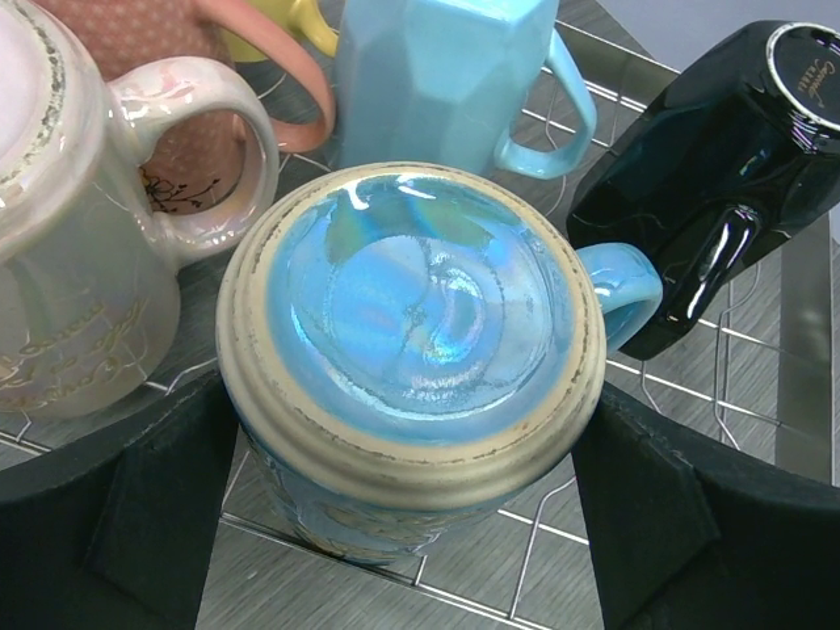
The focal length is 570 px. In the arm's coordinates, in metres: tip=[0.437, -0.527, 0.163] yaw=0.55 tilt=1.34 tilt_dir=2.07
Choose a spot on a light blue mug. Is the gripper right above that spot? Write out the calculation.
Light blue mug: pixel (416, 335)
Spot straight below the gripper: (401, 386)
Offset right in the picture ≈ -0.005 m, ignoring height (the point only appears right of the landing spot because of the viewpoint)
Offset up in the picture ≈ -0.004 m
Picture right, in the arm's axes = (cos(yaw), sin(yaw)) = (cos(0.55), sin(0.55)) = (0.853, 0.523)
Picture up, in the arm's axes = (-sin(yaw), cos(yaw)) = (-0.523, 0.853)
Move = offset right × picture right + offset up × picture up = -0.005 × (0.853, 0.523) + (-0.004) × (-0.523, 0.853) = (-0.002, -0.006) m
Target = tip + move = (0.437, -0.527) + (-0.002, -0.006) = (0.435, -0.533) m
Distance to move = √((-0.002)² + (-0.006)²) = 0.006 m
Lined up (within 0.02 m)? 0.006 < 0.02, so yes
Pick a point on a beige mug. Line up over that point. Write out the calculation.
Beige mug: pixel (19, 255)
Spot straight below the gripper: (401, 386)
Offset right in the picture ≈ -0.086 m
Offset up in the picture ≈ 0.013 m
Picture right, in the arm's axes = (cos(yaw), sin(yaw)) = (cos(0.55), sin(0.55)) = (0.853, 0.523)
Picture up, in the arm's axes = (-sin(yaw), cos(yaw)) = (-0.523, 0.853)
Move = offset right × picture right + offset up × picture up = -0.086 × (0.853, 0.523) + 0.013 × (-0.523, 0.853) = (-0.080, -0.034) m
Target = tip + move = (0.437, -0.527) + (-0.080, -0.034) = (0.357, -0.561) m
Distance to move = √((-0.080)² + (-0.034)²) = 0.087 m
Lined up before the move (within 0.02 m)? 0.087 ≥ 0.02, so no
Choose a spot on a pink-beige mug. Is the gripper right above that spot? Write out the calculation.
Pink-beige mug: pixel (134, 32)
Spot straight below the gripper: (401, 386)
Offset right in the picture ≈ -0.083 m
Offset up in the picture ≈ 0.096 m
Picture right, in the arm's axes = (cos(yaw), sin(yaw)) = (cos(0.55), sin(0.55)) = (0.853, 0.523)
Picture up, in the arm's axes = (-sin(yaw), cos(yaw)) = (-0.523, 0.853)
Move = offset right × picture right + offset up × picture up = -0.083 × (0.853, 0.523) + 0.096 × (-0.523, 0.853) = (-0.121, 0.038) m
Target = tip + move = (0.437, -0.527) + (-0.121, 0.038) = (0.316, -0.489) m
Distance to move = √((-0.121)² + 0.038²) = 0.127 m
Lined up (within 0.02 m)? 0.127 ≥ 0.02, so no
